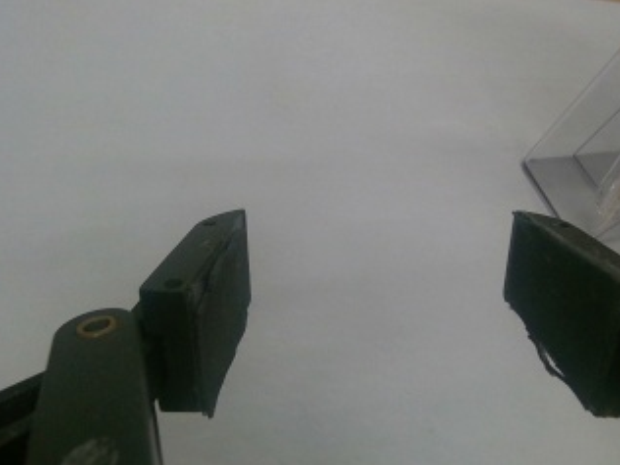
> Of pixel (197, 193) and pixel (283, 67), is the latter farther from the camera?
yes
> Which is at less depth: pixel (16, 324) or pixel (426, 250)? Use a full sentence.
Of pixel (426, 250) and pixel (16, 324), the one nearer the lens is pixel (16, 324).
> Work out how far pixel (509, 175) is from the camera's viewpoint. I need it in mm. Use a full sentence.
The distance between the lens and pixel (509, 175) is 227mm.
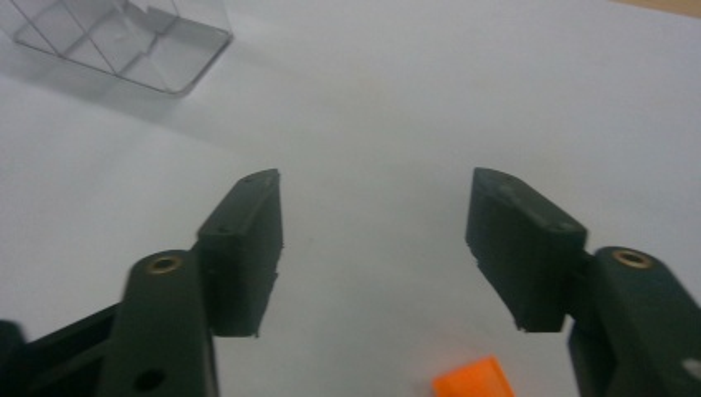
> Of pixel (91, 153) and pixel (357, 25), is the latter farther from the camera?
yes
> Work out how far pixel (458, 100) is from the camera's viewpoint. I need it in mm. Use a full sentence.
The distance between the lens and pixel (458, 100) is 203mm.
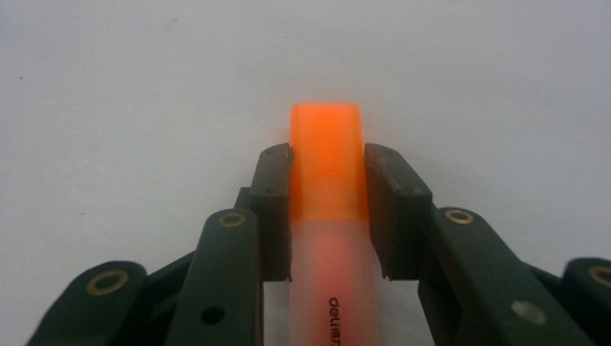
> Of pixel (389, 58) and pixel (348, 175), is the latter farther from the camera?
no
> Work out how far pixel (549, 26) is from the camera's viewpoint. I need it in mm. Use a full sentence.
The distance between the lens and pixel (549, 26) is 143mm.
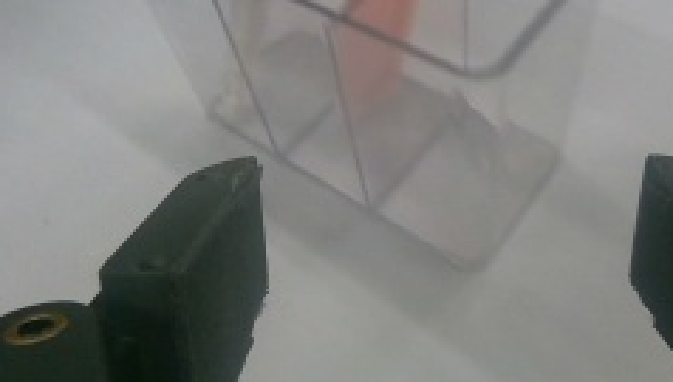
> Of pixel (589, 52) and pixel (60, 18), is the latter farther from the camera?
yes
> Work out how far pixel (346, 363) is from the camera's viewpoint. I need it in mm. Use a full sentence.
The distance between the lens and pixel (346, 363) is 180mm.
